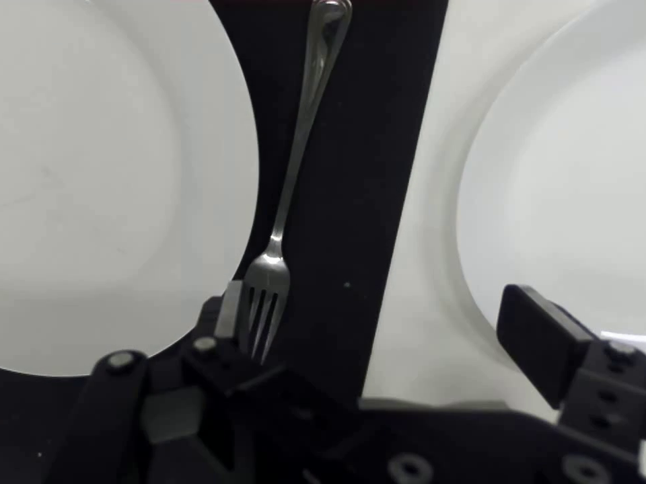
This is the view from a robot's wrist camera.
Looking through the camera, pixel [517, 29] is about 21 cm away.
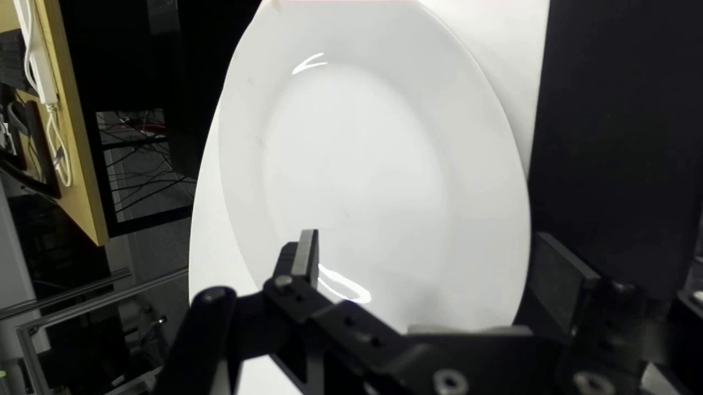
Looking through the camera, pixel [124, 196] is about 264 cm away.
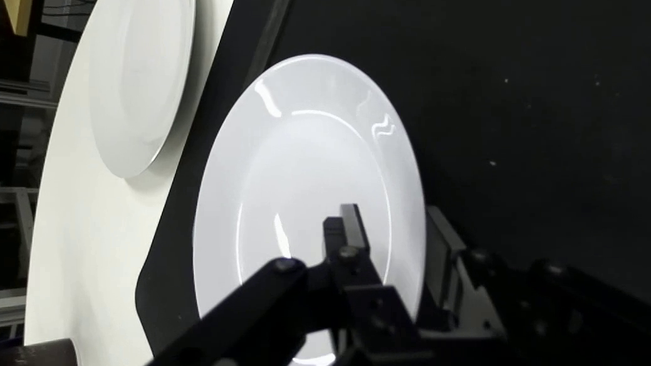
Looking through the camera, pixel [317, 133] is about 23 cm away.
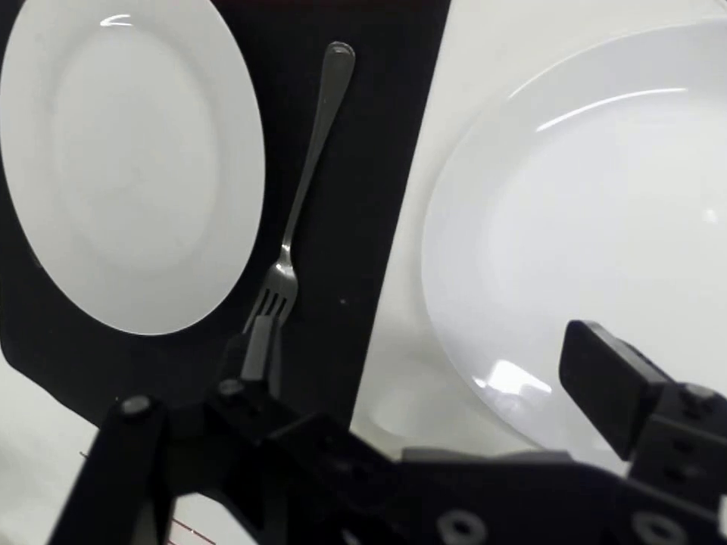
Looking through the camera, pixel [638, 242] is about 24 cm away.
